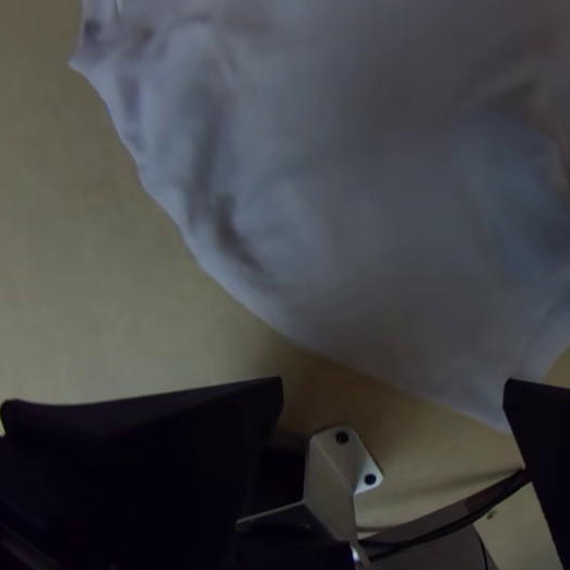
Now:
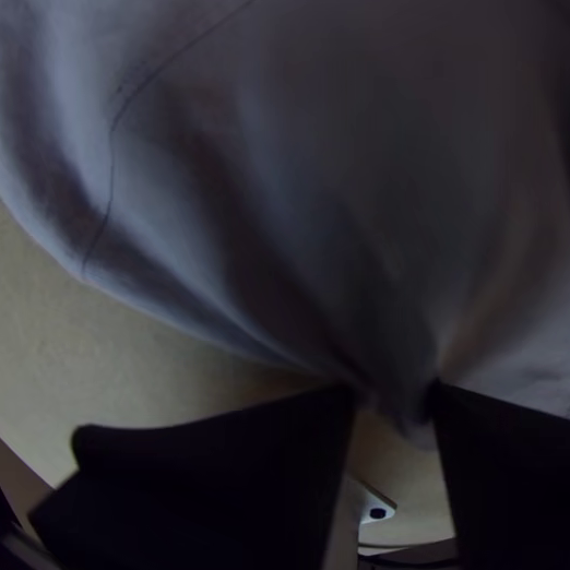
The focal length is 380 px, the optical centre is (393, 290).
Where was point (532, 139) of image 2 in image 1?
[481, 230]
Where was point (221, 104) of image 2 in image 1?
[350, 190]
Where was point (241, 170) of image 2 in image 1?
[353, 224]
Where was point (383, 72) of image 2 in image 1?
[424, 193]
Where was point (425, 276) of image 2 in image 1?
[427, 291]
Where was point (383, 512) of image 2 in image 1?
[374, 479]
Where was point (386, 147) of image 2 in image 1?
[419, 227]
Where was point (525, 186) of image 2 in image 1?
[476, 251]
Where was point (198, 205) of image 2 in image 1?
[326, 236]
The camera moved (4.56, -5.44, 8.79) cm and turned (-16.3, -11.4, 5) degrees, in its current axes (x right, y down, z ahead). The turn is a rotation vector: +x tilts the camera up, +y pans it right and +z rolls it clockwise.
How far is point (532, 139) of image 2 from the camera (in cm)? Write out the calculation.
In image 1: (481, 230)
Lens distortion: too large to triangulate
Depth by eye ~ 7.9 cm
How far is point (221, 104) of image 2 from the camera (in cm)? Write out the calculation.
In image 1: (350, 190)
Lens distortion: too large to triangulate
Depth by eye ~ 7.2 cm
